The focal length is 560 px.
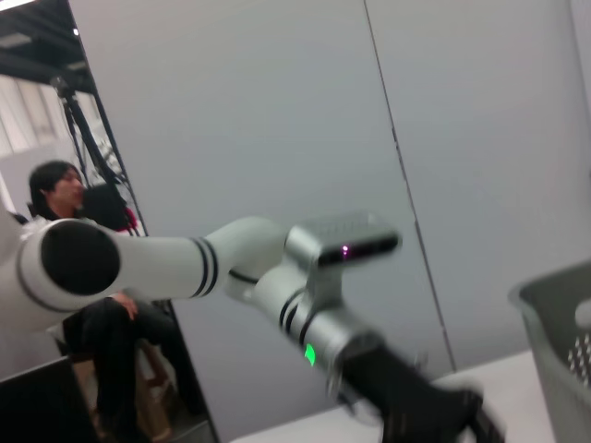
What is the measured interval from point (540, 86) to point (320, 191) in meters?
0.330

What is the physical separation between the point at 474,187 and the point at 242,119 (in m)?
0.342

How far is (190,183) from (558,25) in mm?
544

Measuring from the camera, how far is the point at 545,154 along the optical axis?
785 mm

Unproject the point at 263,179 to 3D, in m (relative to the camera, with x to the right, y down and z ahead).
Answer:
(-0.054, -0.065, 0.802)

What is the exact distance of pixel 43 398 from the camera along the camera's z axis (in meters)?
0.590

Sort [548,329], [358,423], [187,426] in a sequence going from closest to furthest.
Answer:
[548,329] → [358,423] → [187,426]

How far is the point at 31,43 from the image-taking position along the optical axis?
10.373 ft

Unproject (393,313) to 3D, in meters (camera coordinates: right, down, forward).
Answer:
(0.139, 0.132, 0.838)

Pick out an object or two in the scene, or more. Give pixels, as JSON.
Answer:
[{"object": "seated person", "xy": [64, 203]}]

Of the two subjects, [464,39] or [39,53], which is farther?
[39,53]

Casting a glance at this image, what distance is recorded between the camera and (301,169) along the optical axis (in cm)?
79.8

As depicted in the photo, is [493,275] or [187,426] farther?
[187,426]

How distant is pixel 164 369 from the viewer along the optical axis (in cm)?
253.6

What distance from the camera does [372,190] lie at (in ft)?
2.630

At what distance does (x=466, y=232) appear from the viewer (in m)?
0.811

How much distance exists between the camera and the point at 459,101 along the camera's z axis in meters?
0.774

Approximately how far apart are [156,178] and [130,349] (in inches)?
65.06
